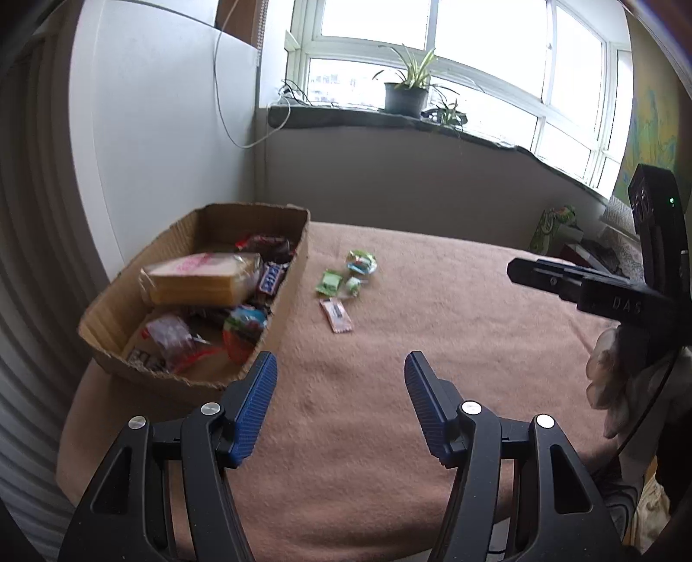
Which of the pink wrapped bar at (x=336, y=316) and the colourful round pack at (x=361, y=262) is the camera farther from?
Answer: the colourful round pack
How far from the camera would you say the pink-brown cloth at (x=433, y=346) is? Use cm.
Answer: approx. 25.2 cm
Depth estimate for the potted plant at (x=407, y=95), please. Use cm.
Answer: approx. 65.9 cm
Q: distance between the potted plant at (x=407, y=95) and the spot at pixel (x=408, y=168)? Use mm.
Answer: approx. 249 mm
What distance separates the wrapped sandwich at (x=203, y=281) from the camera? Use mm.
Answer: approx. 210 mm
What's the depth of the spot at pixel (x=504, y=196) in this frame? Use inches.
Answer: approx. 31.4 in
